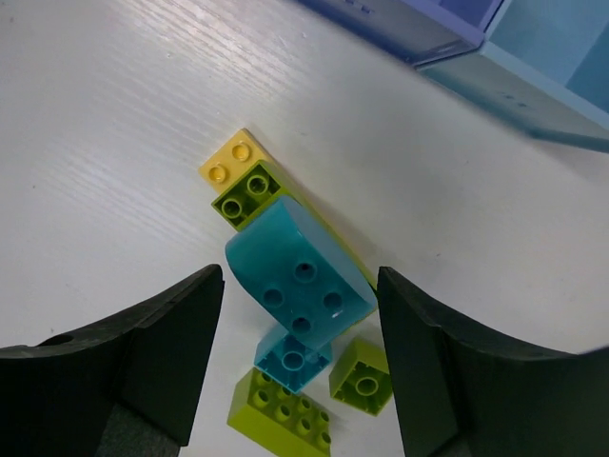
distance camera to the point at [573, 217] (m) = 0.204
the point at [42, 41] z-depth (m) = 0.173
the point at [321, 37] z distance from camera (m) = 0.175
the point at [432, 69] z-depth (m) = 0.167
